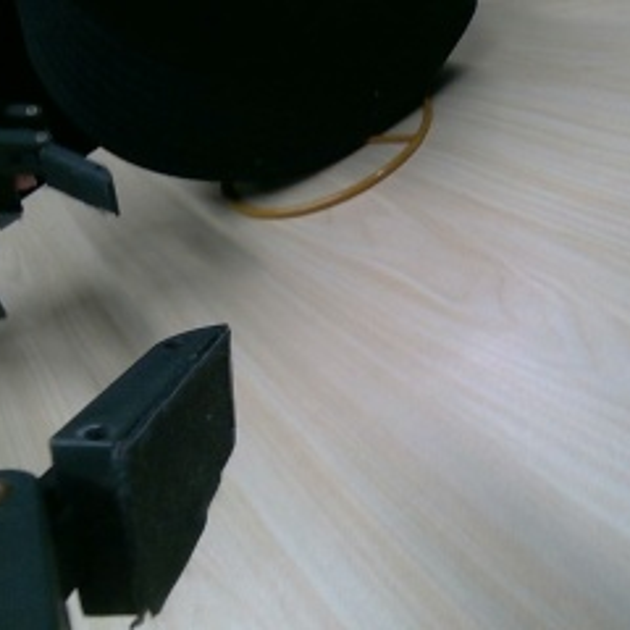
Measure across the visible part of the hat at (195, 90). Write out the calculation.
Physical size ≈ 23.7 cm
Edges: (45, 90), (429, 90)
Size in the image = 429 − 45 = 384 px
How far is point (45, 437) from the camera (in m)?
0.304
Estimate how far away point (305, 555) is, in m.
0.210
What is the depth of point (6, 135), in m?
0.275
